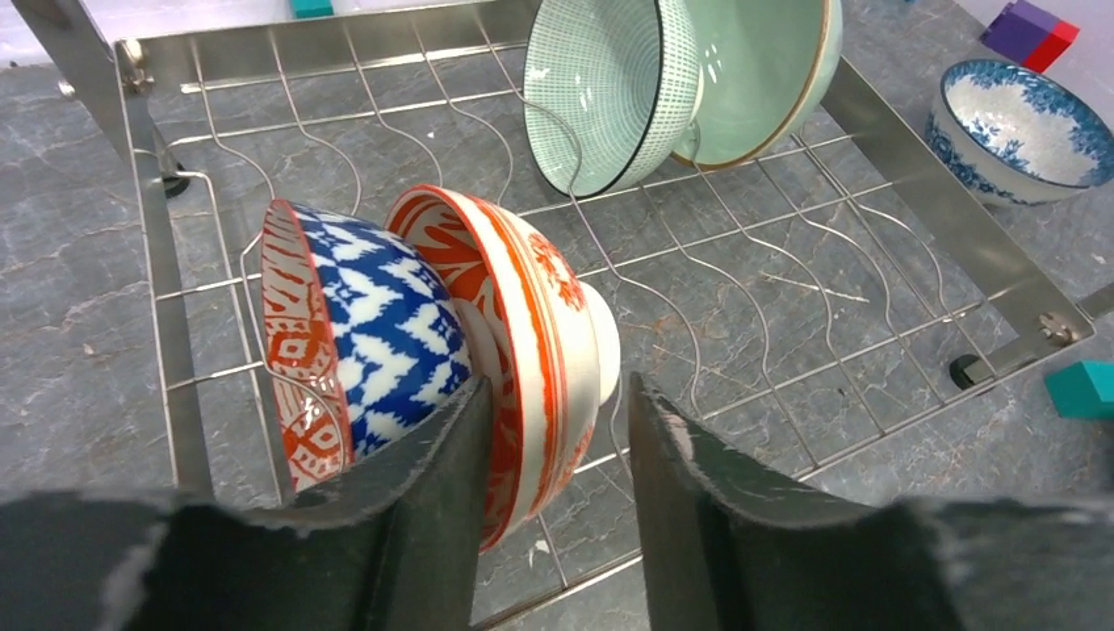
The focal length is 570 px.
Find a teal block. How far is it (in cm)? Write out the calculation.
Location: (1080, 387)
Edge pixels: (1079, 362), (1079, 418)
Span in pixels = 418 - 362 = 56 px
True span ≈ 3.3 cm
Depth = focal length × true span / span in pixels = 570 × 3.3 / 56 = 33.6 cm
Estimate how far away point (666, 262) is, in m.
0.332
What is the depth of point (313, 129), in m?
0.340
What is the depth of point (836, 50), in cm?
25.7
